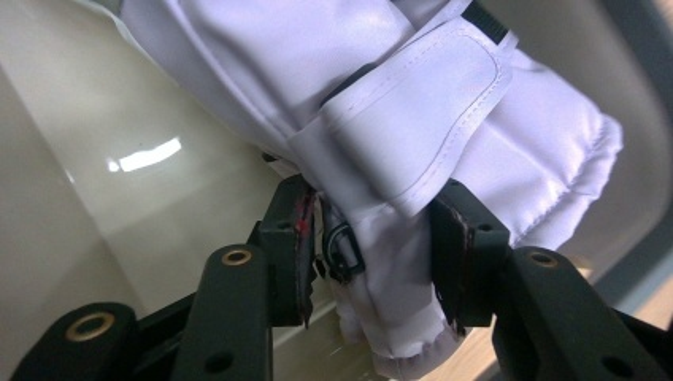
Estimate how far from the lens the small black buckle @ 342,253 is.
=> 0.086 m
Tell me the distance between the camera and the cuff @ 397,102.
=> 0.074 m
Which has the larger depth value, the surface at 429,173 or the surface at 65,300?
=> The surface at 65,300
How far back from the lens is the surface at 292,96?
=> 0.076 m
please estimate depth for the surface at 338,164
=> 0.079 m
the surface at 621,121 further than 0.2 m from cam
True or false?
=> False
